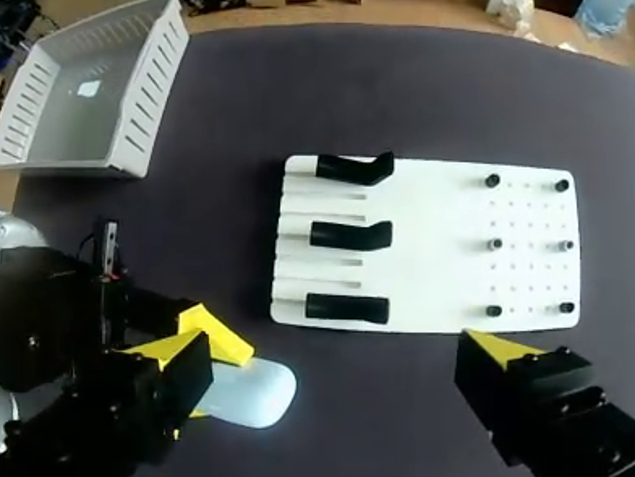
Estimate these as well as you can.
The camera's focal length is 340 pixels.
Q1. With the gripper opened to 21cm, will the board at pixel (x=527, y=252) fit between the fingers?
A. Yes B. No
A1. A

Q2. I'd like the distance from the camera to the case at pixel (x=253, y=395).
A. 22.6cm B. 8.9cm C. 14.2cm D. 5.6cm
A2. C

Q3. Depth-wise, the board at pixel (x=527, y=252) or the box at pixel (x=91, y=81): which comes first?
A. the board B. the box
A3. A

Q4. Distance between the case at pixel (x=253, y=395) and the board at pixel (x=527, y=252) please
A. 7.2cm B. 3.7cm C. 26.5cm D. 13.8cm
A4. C

